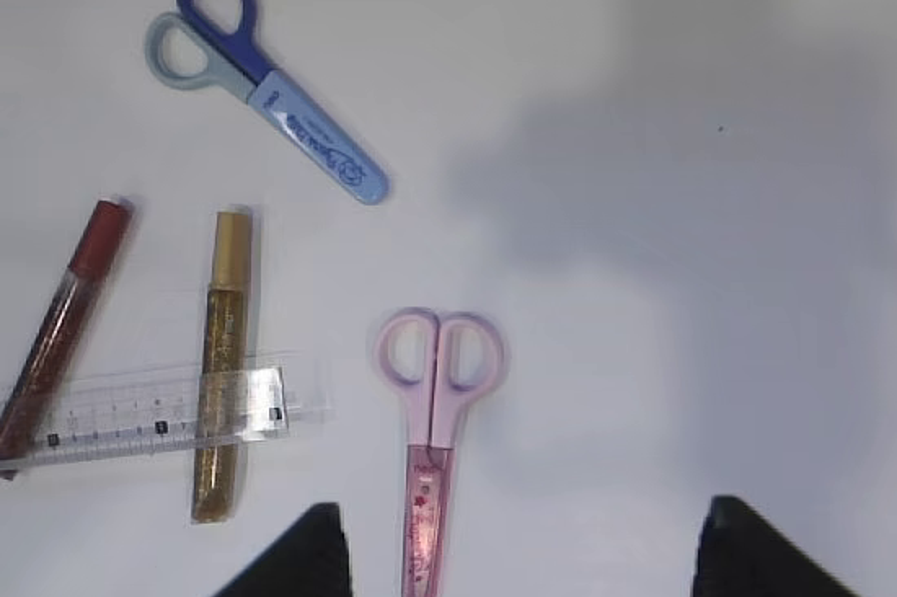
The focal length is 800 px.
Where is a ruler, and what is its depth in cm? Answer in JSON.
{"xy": [142, 413], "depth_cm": 34.2}
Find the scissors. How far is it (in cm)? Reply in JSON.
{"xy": [237, 67], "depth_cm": 33.3}
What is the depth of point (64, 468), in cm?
35.8
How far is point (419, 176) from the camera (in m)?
0.33
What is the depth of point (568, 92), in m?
0.32
